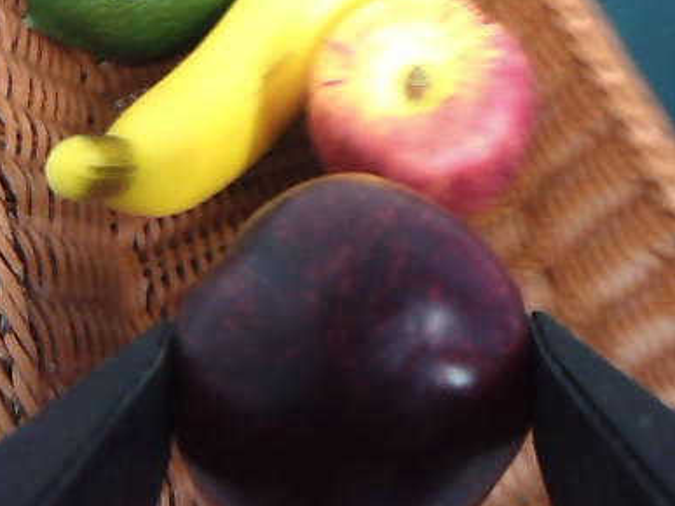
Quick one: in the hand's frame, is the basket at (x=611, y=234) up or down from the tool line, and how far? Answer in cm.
down: 3.6

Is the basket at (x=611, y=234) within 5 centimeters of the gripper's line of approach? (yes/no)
no

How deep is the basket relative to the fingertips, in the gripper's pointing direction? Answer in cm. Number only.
10.9

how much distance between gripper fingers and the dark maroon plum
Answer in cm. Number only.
2.8

